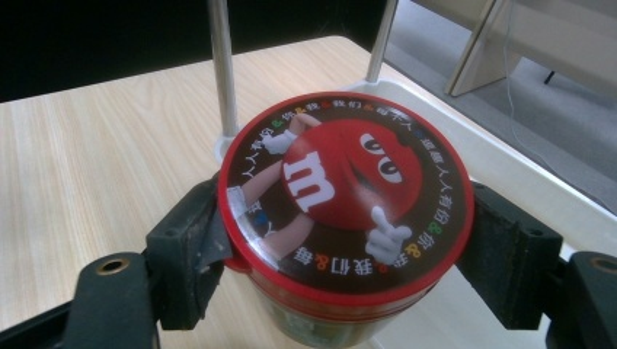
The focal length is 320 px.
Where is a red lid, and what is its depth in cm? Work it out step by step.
Position in the image: (347, 192)
Edges: (220, 204), (472, 204)
Span in the image = 472 - 220 = 252 px
True span: about 6.3 cm
Distance = focal length * true span / span in the image = 320 * 6.3 / 252 = 8.0 cm
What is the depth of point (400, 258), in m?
0.071
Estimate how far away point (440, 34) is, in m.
2.317
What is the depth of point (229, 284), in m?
0.244
